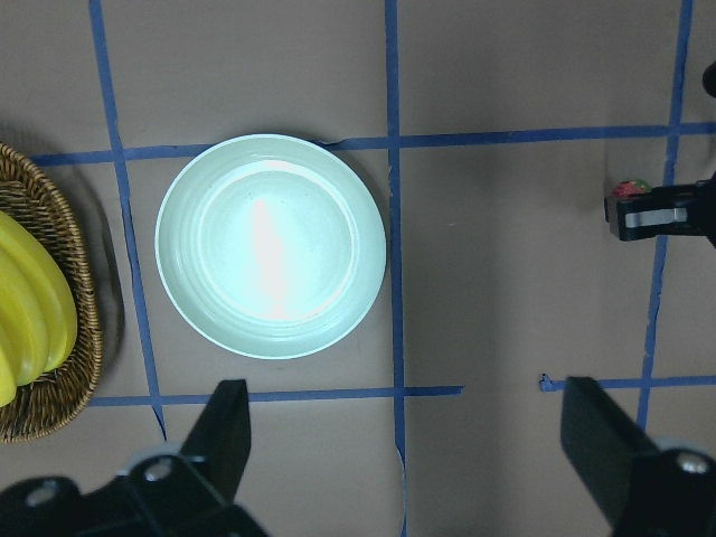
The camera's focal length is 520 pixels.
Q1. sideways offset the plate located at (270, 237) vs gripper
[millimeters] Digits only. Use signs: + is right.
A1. -104

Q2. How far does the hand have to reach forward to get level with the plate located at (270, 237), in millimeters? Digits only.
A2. 308

